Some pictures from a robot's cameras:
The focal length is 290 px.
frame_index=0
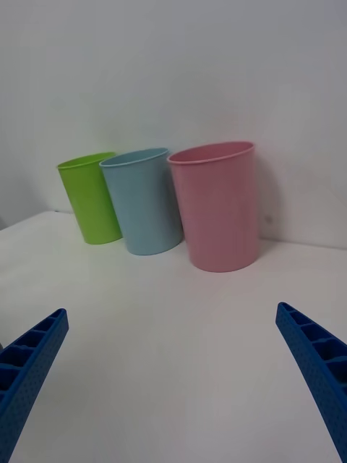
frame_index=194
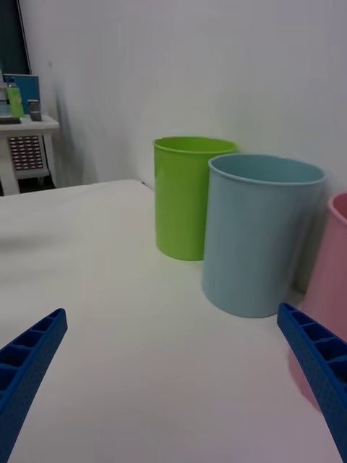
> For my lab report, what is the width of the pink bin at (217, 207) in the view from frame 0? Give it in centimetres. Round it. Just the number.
15
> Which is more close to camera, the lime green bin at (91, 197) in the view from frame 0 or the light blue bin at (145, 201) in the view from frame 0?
light blue bin
